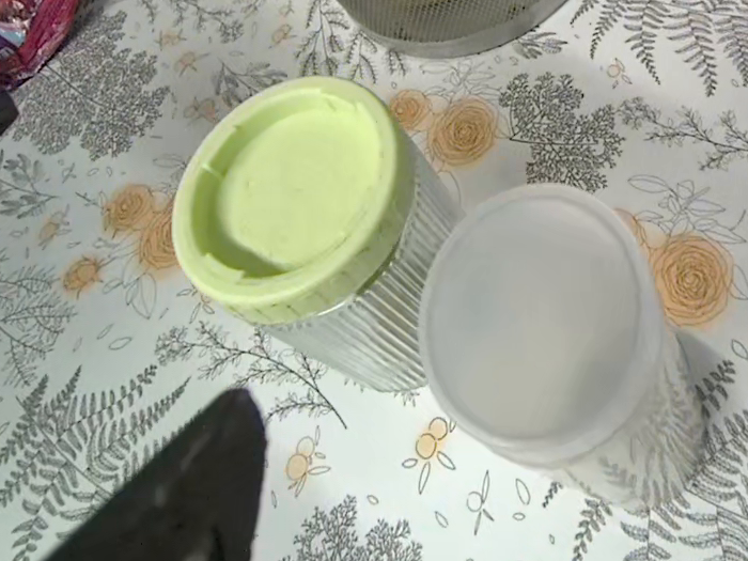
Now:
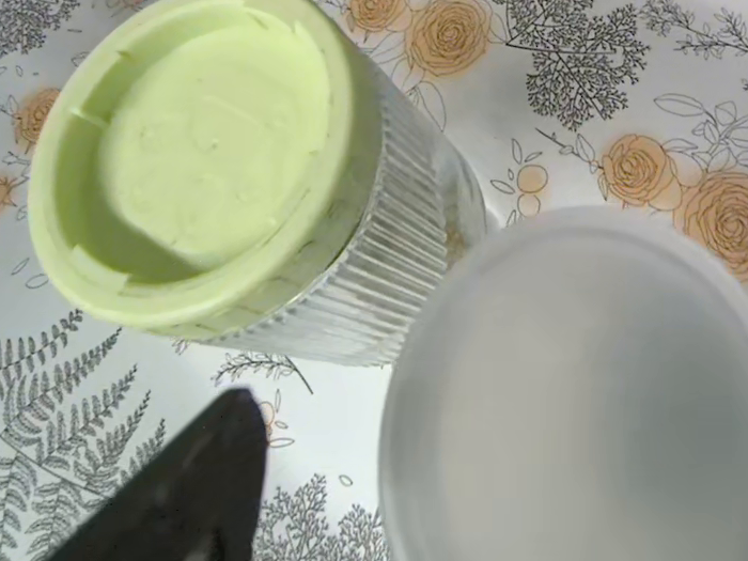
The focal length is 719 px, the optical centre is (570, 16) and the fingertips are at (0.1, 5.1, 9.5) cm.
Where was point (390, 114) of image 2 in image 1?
[421, 179]
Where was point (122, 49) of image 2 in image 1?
[237, 124]
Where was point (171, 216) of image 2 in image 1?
[268, 237]
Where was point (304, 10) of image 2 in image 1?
[363, 95]
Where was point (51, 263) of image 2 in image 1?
[189, 268]
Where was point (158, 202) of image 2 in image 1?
[259, 228]
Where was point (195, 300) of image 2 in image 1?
[287, 287]
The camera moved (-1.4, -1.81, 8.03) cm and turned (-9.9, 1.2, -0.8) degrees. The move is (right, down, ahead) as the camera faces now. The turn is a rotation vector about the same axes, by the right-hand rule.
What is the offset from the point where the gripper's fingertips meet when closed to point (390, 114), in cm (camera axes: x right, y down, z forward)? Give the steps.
In image 1: (421, 179)
Lens distortion: small, but non-square pixels can throw off triangulation
Depth ≈ 18.5 cm
Right of the camera = (x − centre x) × depth ÷ focal length = (390 − 570) × 18.5 ÷ 719 = -4.6 cm
Down from the camera = (y − centre y) × depth ÷ focal length = (114 − 16) × 18.5 ÷ 719 = 2.5 cm
From the fingertips = (right, down, depth) − fingertips = (-4.6, 2.5, 18.5) − (0.1, 5.1, 9.5) = (-4.7, -2.6, 9.0) cm
If I closed now, would that point be between the fingertips? no
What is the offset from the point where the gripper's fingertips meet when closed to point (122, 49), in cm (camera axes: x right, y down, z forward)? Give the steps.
In image 1: (237, 124)
Lens distortion: small
Corrected for the turn = (237, 124) rotated by (9.9, -1.2, 0.8) degrees = (221, -5)
Disparity in x = 221 − 122 = 99 px
Pixels from centre = 221 − 570 = -349 px
Depth = (focal length × move right − pixels from centre × move ahead) ÷ disparity = (719 × (-1.4) − (-349) × 8.03) ÷ 99 = (-1006.6 − (-2802.47)) ÷ 99 = 1795.87 ÷ 99 = 18.1 cm
Right of the camera = (x − centre x) × depth ÷ focal length = (122 − 570) × 18.1 ÷ 719 = -11.3 cm
Down from the camera = (y − centre y) × depth ÷ focal length = (49 − 16) × 18.1 ÷ 719 = 0.8 cm
From the fingertips = (right, down, depth) − fingertips = (-11.3, 0.8, 18.1) − (0.1, 5.1, 9.5) = (-11.4, -4.3, 8.6) cm
If I closed now, would that point be between the fingertips? no
